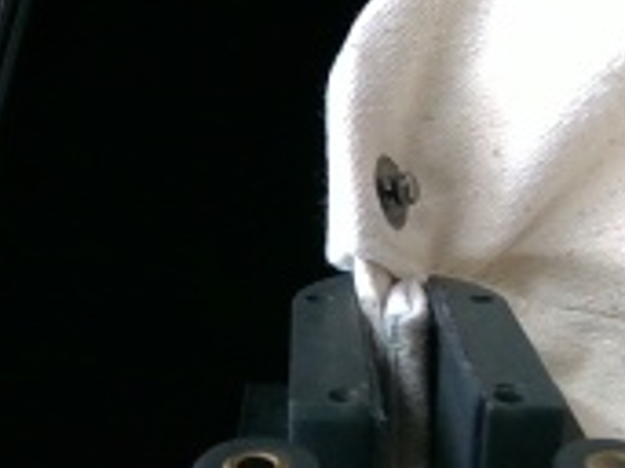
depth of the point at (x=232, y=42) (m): 1.089
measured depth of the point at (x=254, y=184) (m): 1.121
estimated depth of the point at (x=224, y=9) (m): 1.082
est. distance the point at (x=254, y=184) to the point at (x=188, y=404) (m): 0.331
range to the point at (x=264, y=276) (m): 1.144
